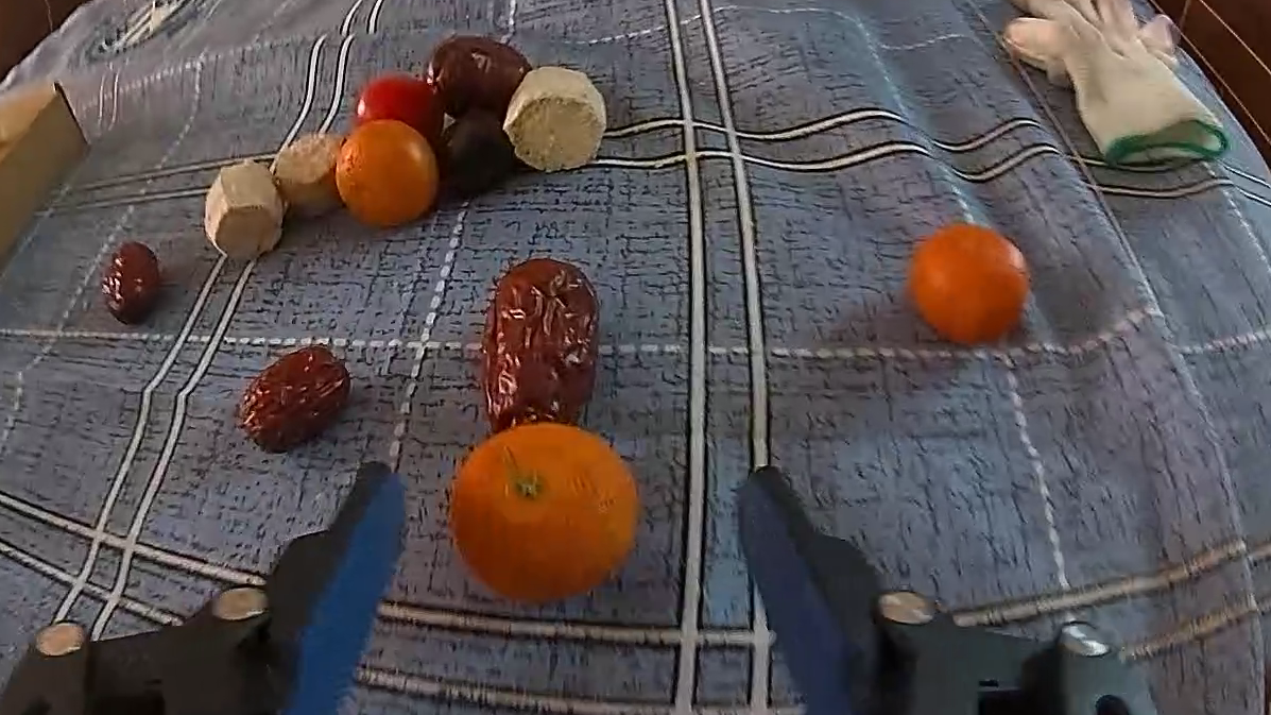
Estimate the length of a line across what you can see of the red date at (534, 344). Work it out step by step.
Physical span ≈ 2.6 cm
Edges: (481, 343), (598, 347)
Span in pixels = √((598 − 481)² + (347 − 343)²) = 117 px
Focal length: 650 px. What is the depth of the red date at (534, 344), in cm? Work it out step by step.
Distance from the camera = focal length × physical span ÷ span in pixels = 650 × 2.6 ÷ 117 = 14.4 cm
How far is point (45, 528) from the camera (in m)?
0.140
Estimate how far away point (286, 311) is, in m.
0.183
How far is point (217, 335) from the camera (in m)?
0.181
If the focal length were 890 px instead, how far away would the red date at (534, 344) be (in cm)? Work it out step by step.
Distance from the camera = focal length × physical span ÷ span in pixels = 890 × 2.6 ÷ 117 = 19.8 cm
